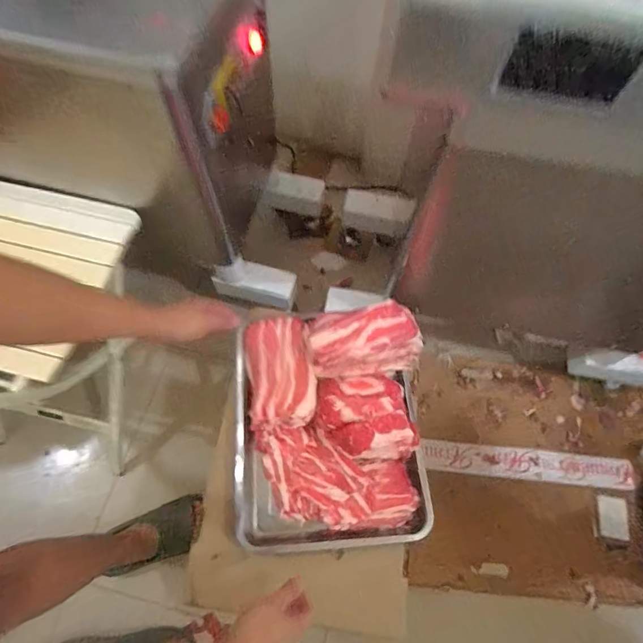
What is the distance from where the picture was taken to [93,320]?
0.480 meters

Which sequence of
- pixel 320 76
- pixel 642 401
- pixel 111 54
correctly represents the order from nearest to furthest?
pixel 111 54, pixel 642 401, pixel 320 76

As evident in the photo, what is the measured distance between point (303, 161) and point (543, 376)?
1.114 meters

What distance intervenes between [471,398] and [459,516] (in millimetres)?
319

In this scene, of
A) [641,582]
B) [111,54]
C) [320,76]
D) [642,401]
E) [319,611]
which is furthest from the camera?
[320,76]

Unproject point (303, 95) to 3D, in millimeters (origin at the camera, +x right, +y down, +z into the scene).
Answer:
(-61, -745, 1353)

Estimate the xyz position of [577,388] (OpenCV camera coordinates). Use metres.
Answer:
(0.729, 0.189, 1.165)

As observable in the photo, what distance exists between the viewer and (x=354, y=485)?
2.407 ft

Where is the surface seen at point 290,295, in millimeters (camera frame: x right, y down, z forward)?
(-84, -70, 1089)

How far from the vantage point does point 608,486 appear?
109.1cm

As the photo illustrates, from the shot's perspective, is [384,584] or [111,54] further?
[384,584]

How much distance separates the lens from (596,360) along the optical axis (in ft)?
3.362

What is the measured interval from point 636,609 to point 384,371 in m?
0.898

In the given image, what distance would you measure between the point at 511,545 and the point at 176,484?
2.772 feet

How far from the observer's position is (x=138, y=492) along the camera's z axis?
3.397ft

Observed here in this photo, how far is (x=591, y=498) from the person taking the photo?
1.095 metres

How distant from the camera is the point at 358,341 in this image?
2.420ft

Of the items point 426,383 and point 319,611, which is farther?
point 426,383

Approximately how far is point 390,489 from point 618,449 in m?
0.790

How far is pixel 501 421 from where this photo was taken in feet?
3.780

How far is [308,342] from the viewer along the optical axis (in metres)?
0.769

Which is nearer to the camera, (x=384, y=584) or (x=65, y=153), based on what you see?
(x=384, y=584)

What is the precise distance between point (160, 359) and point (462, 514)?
0.906 metres
